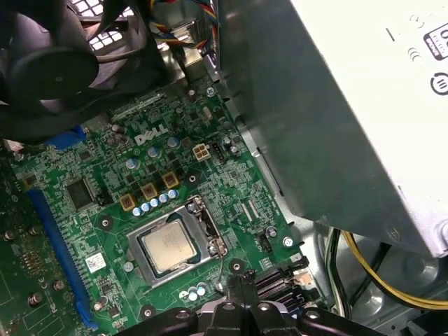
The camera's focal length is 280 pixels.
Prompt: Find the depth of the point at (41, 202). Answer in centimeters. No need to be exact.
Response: 21 cm

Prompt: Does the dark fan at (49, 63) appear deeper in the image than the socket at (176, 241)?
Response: Nope

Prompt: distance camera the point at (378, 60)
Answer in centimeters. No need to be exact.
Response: 8 cm

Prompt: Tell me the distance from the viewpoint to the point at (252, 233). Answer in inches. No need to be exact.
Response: 8 in

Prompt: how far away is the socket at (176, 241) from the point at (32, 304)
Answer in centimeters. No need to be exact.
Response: 9 cm

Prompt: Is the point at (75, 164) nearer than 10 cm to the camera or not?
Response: Nope

